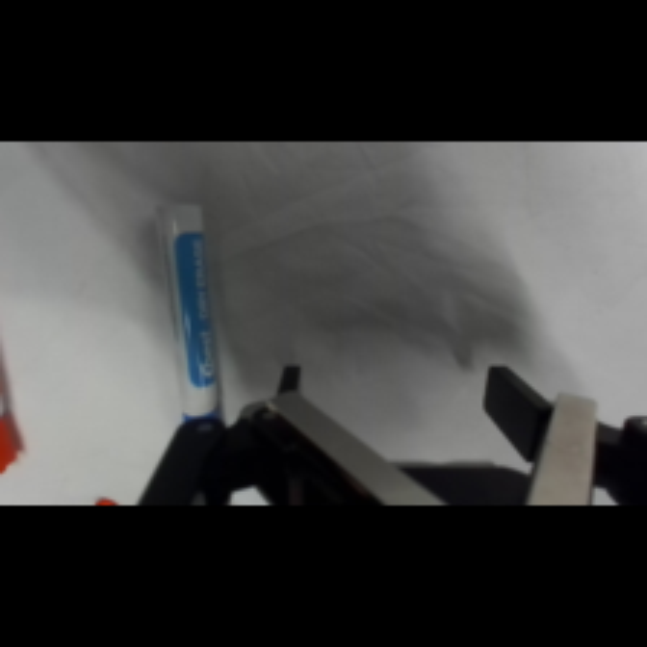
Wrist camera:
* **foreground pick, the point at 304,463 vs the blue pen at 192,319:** point at 304,463
